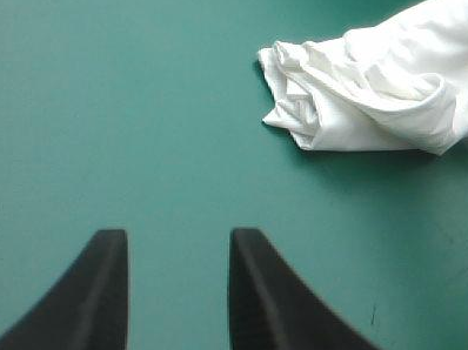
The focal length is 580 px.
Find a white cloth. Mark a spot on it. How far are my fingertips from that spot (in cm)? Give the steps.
Where the fingertips would meet: pixel (185, 269), depth ~ 12.0 cm
White cloth: pixel (410, 81), depth ~ 56.3 cm
Forward = object depth - fingertip depth = 56.3 - 12.0 = 44.3 cm
Right of the fingertips ~ 22.3 cm
Down from the fingertips ~ -6.6 cm
Straight-line distance = sqrt(forward**2 + right**2 + down**2) = sqrt(44.3**2 + 22.3**2 + (-6.6)**2) = 50.0 cm
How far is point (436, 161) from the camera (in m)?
0.603
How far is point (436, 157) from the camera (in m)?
0.606
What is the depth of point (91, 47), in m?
0.619
